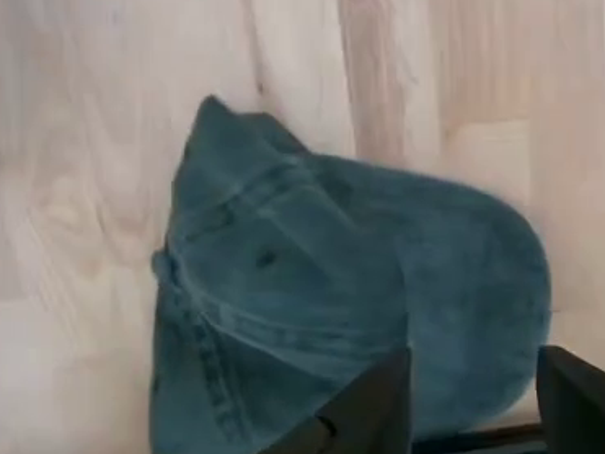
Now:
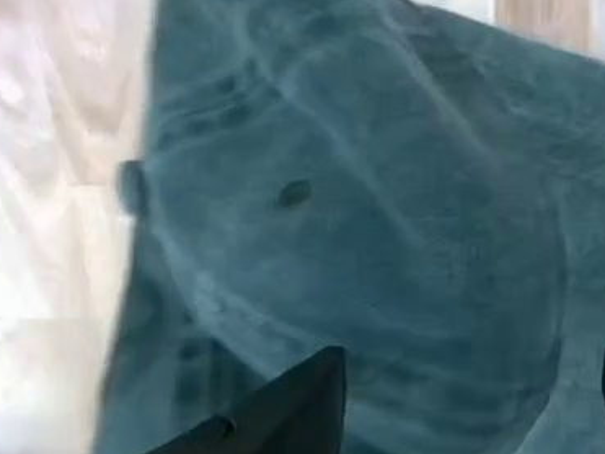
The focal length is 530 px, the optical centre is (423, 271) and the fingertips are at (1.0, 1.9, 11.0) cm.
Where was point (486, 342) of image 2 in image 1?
[372, 316]
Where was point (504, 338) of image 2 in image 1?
[380, 313]
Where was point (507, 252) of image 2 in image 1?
[378, 275]
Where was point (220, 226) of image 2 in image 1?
[231, 278]
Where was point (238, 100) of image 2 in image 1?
[229, 213]
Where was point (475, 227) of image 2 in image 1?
[361, 263]
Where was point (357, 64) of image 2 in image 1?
[301, 201]
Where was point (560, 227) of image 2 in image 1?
[398, 259]
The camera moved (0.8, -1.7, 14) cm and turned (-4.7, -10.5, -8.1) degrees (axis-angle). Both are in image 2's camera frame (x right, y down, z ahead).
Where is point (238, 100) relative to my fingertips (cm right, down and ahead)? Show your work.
In image 1: (229, 213)
Lens distortion: small
With the camera's turn undone = (229, 213) rotated by (4.7, 10.5, 8.1) degrees = (344, 153)
Shift in x = 344 - 238 = 106 px
Pixels from centre = 344 - 423 = -79 px
Depth = (focal length * move right - pixels from centre * move ahead) / shift = (530 * 0.8 - (-79) * 14) / 106 = (424 - (-1106)) / 106 = 1530 / 106 = 14.4 cm
Right of the camera = (x - centre x) * depth / focal length = (238 - 423) * 14.4 / 530 = -5.0 cm
Down from the camera = (y - centre y) * depth / focal length = (100 - 271) * 14.4 / 530 = -4.6 cm
Offset = (right, down, depth) - fingertips = (-5.0, -4.6, 14.4) - (1.0, 1.9, 11.0) = (-6.0, -6.5, 3.4) cm
Would the fingertips close on that exact spot? no
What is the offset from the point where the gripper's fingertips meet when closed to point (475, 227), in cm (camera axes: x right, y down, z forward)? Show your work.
In image 1: (361, 263)
Lens distortion: small, but the shift is too small to rely on once the turn is undone
Estimated depth: about 15.0 cm
Right of the camera = (x - centre x) * depth / focal length = (475 - 423) * 15.0 / 530 = 1.5 cm
Down from the camera = (y - centre y) * depth / focal length = (227 - 271) * 15.0 / 530 = -1.2 cm
Offset = (right, down, depth) - fingertips = (1.5, -1.2, 15.0) - (1.0, 1.9, 11.0) = (0.5, -3.1, 4.0) cm
Would the fingertips close on that exact spot? no
